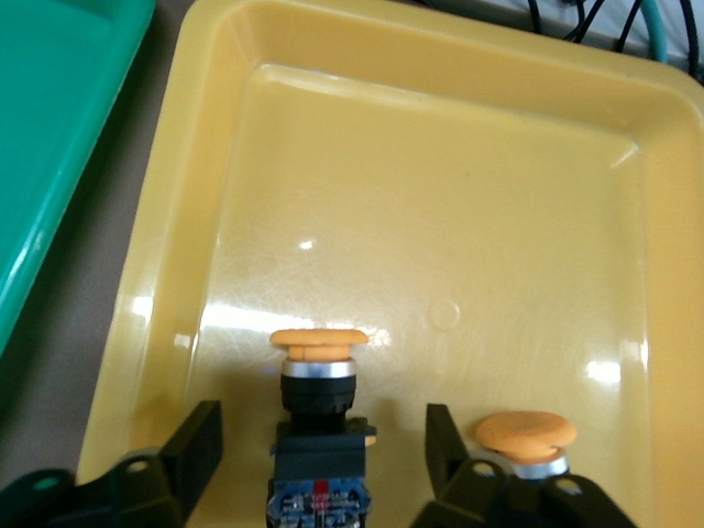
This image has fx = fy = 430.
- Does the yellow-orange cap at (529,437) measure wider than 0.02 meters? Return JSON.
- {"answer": true}
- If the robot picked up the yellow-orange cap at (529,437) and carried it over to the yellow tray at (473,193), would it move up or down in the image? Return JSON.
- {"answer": "up"}
